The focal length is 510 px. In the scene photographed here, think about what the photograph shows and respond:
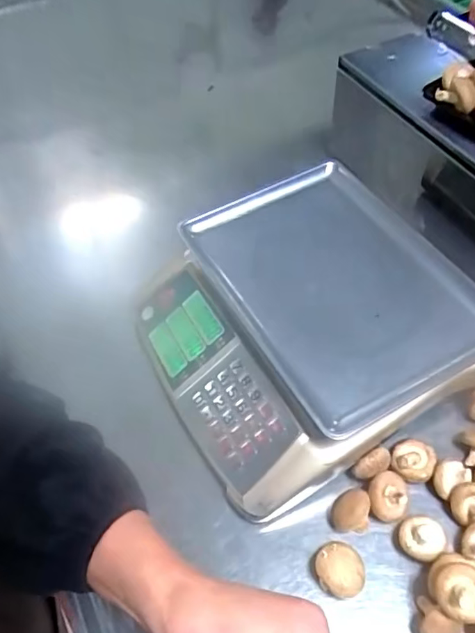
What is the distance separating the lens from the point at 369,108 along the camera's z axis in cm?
74.0

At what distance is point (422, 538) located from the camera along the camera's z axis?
1.543 ft

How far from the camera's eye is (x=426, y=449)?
0.532 m

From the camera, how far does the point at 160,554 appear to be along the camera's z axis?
28.2cm

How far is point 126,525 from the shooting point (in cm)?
29.7

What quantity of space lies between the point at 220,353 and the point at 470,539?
0.315 metres

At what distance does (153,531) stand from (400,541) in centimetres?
29.6

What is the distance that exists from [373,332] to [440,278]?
0.112 metres

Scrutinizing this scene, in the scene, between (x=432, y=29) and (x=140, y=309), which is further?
(x=432, y=29)

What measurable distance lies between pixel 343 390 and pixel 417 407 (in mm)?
89

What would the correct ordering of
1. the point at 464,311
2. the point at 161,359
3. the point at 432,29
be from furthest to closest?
the point at 432,29 > the point at 161,359 > the point at 464,311

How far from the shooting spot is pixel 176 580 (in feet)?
0.876

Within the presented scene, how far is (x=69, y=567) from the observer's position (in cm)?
29.4

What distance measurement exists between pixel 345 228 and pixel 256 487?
1.024 ft

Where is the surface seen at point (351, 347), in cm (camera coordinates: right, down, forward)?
(12.0, 3.3, 52.8)

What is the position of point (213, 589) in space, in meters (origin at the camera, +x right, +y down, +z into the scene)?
(-0.013, 0.146, 0.263)

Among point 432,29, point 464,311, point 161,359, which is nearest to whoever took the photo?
point 464,311

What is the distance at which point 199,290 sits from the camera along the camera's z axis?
61.3 cm

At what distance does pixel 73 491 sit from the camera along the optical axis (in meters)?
0.305

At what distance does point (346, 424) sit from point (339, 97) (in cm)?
55.8

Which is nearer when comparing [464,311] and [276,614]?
[276,614]

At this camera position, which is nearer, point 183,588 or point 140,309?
point 183,588

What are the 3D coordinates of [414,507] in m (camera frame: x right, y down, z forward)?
(0.190, 0.205, 0.529)
